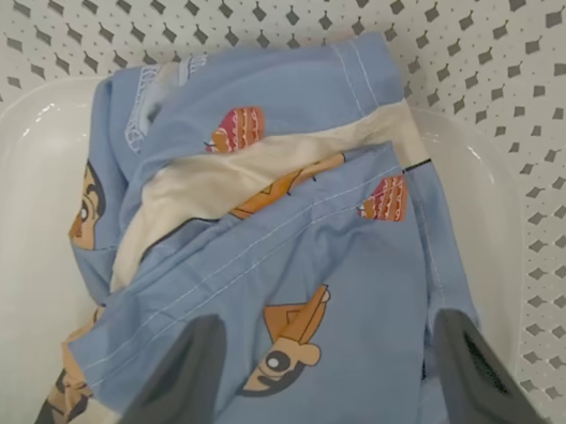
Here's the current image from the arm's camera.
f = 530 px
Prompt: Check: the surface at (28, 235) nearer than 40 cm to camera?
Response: yes

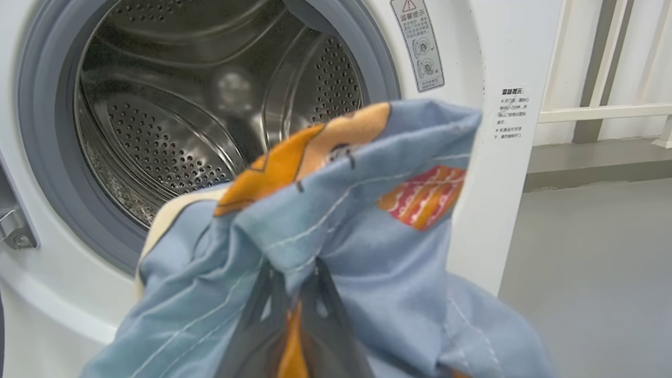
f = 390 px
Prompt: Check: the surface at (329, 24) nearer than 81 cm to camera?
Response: yes

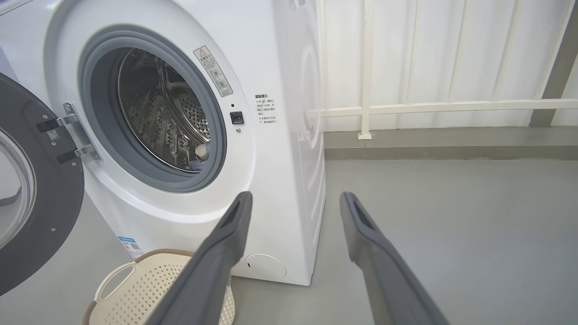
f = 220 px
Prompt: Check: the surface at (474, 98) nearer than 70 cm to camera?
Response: no

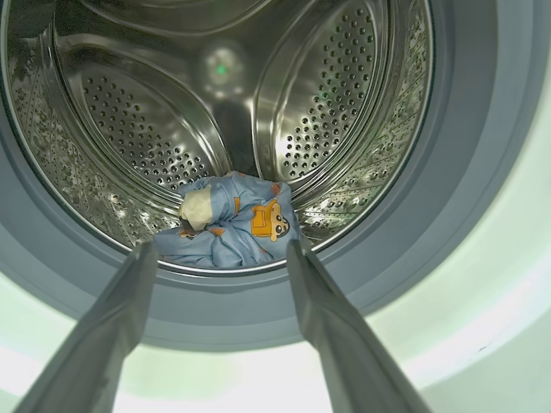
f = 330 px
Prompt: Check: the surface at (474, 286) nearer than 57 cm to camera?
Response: yes

